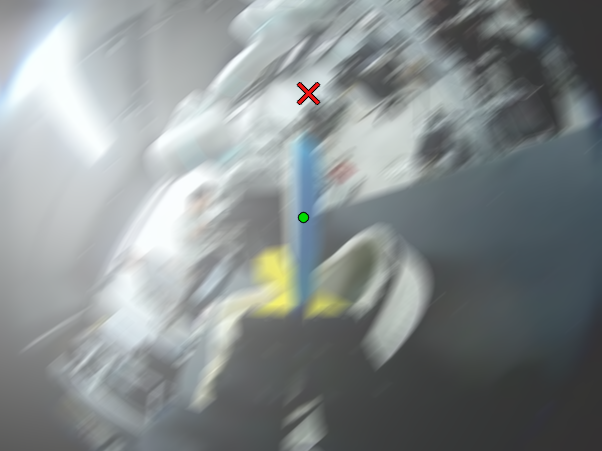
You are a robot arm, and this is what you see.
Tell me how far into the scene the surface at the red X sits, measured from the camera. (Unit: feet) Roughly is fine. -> 16 ft
